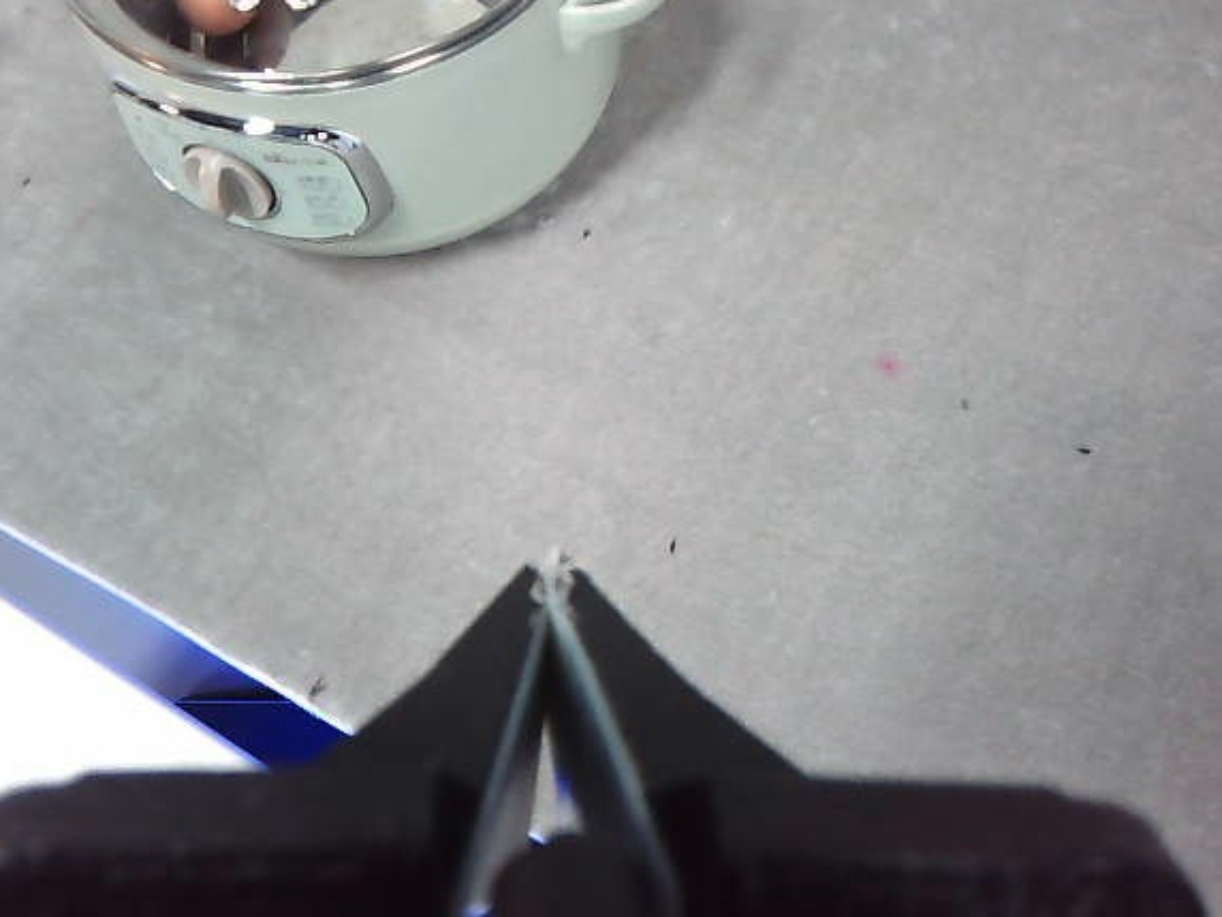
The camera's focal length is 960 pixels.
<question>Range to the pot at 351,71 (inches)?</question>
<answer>14.0 inches</answer>
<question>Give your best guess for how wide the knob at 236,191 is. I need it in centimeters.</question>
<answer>3.8 centimeters</answer>
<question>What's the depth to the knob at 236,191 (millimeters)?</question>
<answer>401 millimeters</answer>
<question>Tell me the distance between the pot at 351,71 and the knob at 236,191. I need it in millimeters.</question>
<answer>80 millimeters</answer>
